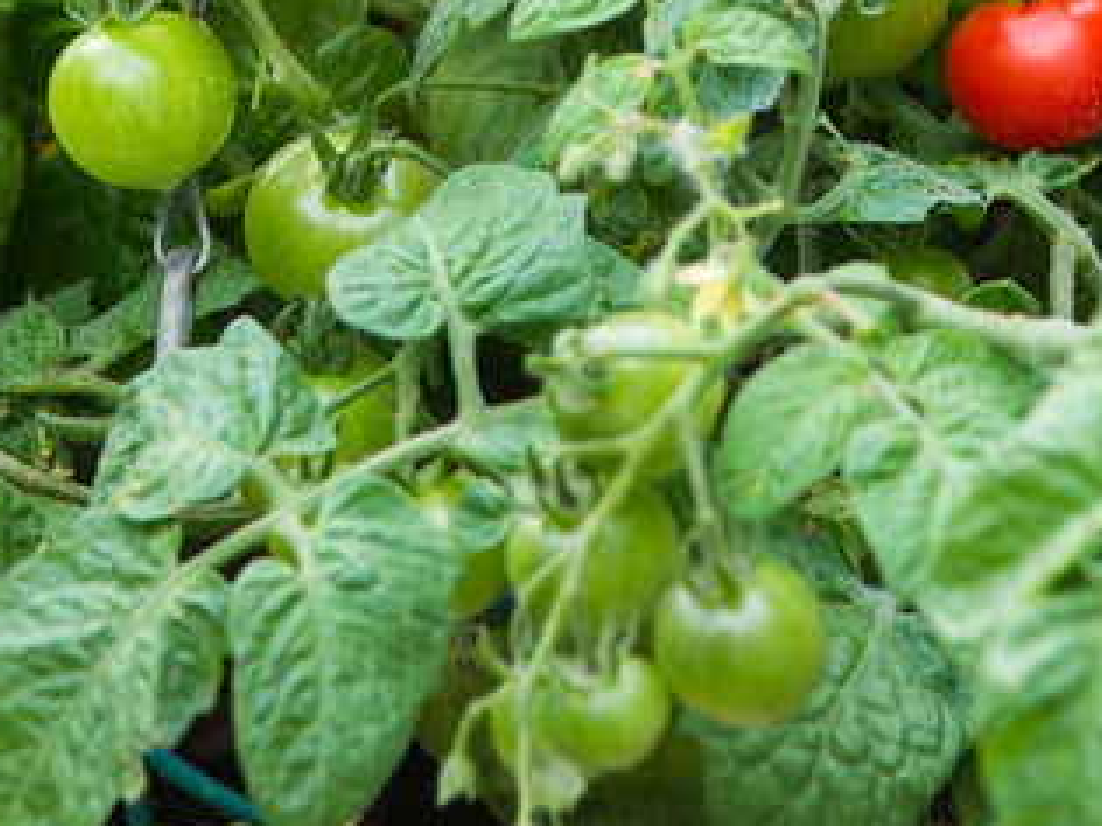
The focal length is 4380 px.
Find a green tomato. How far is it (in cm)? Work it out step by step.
Pixel: (320, 215)
Opposite edges: (246, 246), (432, 169)
Span in the image = √((432 − 246)² + (246 − 169)²) = 201 px
Physical span ≈ 2.5 cm
Distance from the camera = focal length × physical span ÷ span in the image = 4380 × 2.5 ÷ 201 = 54.5 cm
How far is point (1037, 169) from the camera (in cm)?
54.3
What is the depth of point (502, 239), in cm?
49.4
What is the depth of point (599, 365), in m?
0.461
